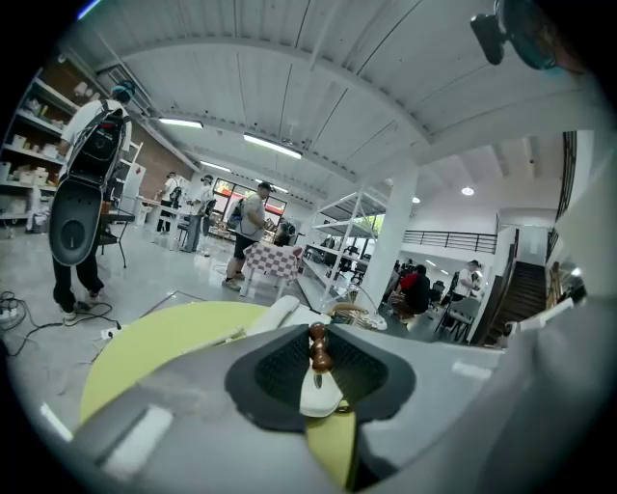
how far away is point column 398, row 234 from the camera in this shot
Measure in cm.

around 165 centimeters

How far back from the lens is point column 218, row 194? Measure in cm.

around 431 centimeters

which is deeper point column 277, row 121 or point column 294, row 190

point column 294, row 190

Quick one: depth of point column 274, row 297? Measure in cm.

around 216 centimeters

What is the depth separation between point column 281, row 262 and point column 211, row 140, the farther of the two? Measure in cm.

around 105 centimeters

